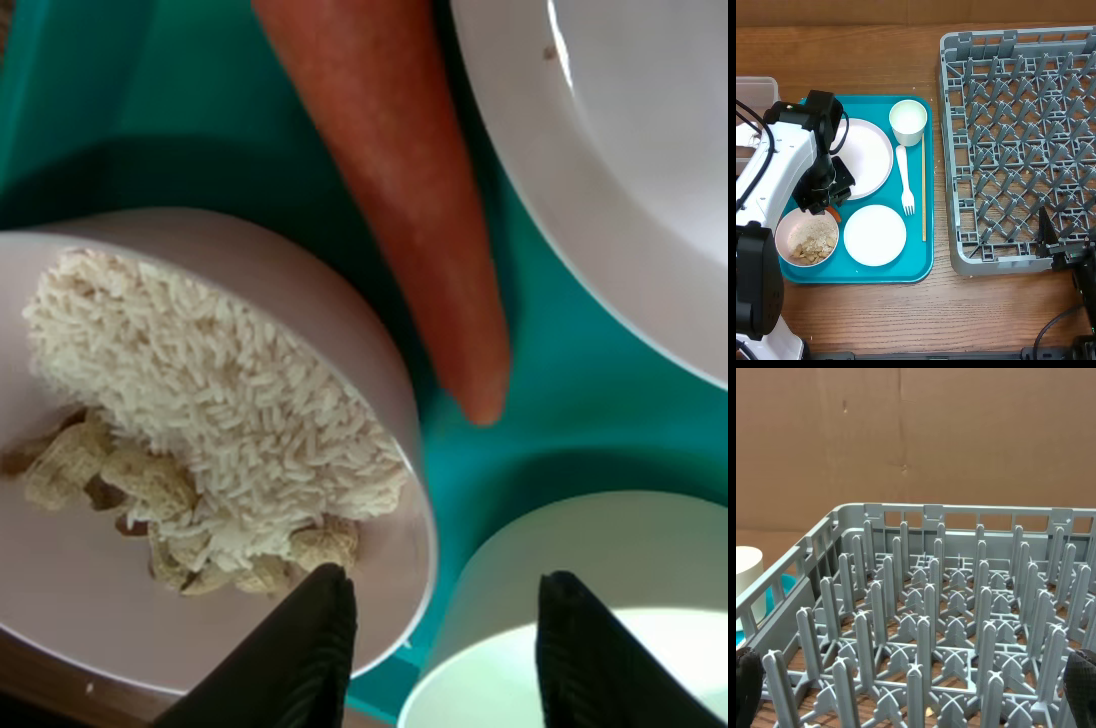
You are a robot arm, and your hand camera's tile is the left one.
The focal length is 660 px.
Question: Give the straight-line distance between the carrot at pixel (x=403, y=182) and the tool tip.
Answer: Approx. 67 millimetres.

